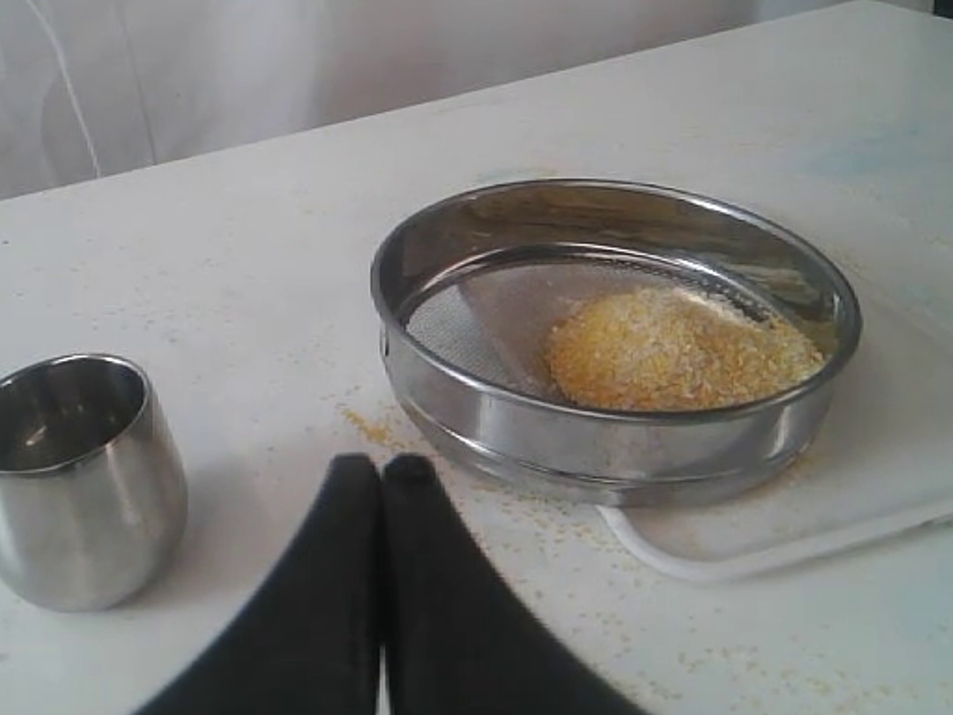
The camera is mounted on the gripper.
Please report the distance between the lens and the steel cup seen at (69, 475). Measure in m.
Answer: About 0.306 meters.
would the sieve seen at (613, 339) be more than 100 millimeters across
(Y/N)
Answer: Y
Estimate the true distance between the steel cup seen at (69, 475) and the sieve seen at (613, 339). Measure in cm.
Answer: Roughly 26.5 centimeters in a straight line.
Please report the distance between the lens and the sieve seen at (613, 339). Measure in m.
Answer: It's roughly 0.450 meters from the lens.
